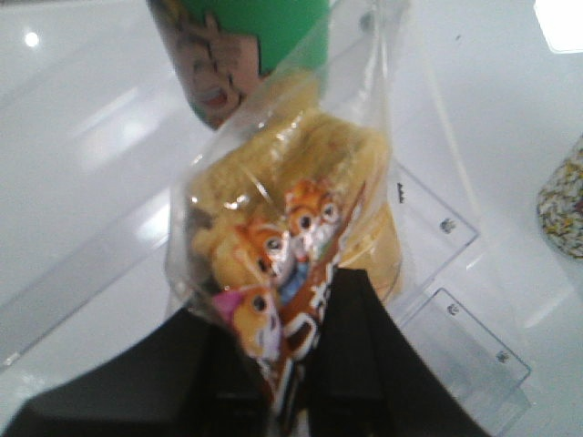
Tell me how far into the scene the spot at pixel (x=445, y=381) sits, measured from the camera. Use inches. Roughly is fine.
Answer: 13
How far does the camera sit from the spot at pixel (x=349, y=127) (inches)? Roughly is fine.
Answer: 5
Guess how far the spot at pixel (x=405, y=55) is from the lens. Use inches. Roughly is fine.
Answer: 18
